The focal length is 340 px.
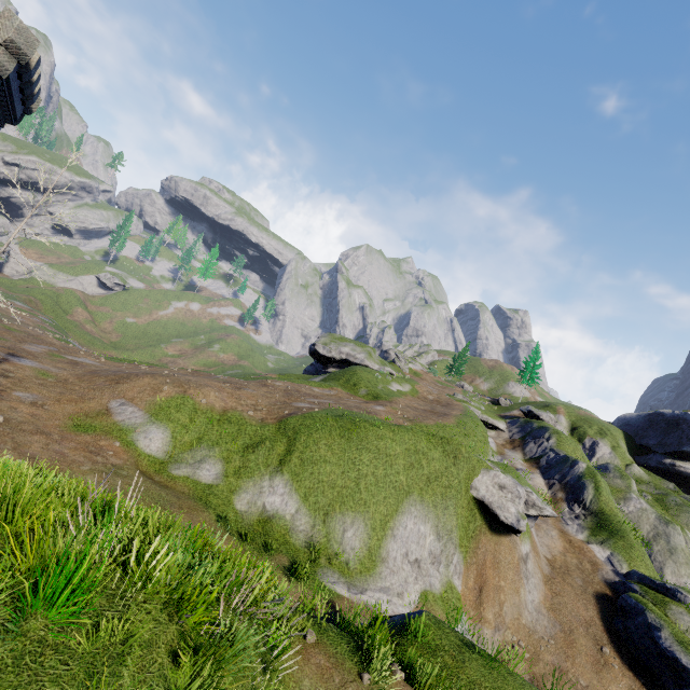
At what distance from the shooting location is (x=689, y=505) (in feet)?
116

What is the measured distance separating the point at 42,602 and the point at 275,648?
375 centimetres

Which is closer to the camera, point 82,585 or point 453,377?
point 82,585

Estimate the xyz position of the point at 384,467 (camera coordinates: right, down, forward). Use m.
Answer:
(2.11, 6.57, 18.52)

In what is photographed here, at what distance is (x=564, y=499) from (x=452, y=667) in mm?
25643

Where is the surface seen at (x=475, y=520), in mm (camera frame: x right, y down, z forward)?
(7119, 9521, 18750)

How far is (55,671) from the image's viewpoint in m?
3.78

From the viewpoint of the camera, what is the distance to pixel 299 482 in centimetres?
1697

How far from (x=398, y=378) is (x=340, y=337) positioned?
14.0 metres

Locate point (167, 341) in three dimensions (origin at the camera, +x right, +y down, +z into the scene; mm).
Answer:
(-40322, -858, 78438)

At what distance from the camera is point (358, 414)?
22797 millimetres

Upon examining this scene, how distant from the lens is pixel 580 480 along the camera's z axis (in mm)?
28672

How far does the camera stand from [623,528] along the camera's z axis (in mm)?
24266

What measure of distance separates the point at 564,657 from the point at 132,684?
2016 cm

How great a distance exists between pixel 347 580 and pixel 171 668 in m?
11.9

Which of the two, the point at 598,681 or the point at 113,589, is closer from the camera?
the point at 113,589

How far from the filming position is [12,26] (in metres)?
19.4

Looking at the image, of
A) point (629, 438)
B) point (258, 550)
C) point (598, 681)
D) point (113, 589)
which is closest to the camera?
point (113, 589)

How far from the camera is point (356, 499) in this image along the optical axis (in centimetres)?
1716

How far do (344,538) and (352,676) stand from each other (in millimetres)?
10022

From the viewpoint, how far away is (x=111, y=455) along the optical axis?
14320 mm

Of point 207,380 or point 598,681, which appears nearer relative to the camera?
point 598,681

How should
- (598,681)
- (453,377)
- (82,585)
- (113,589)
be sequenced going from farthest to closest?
(453,377), (598,681), (113,589), (82,585)
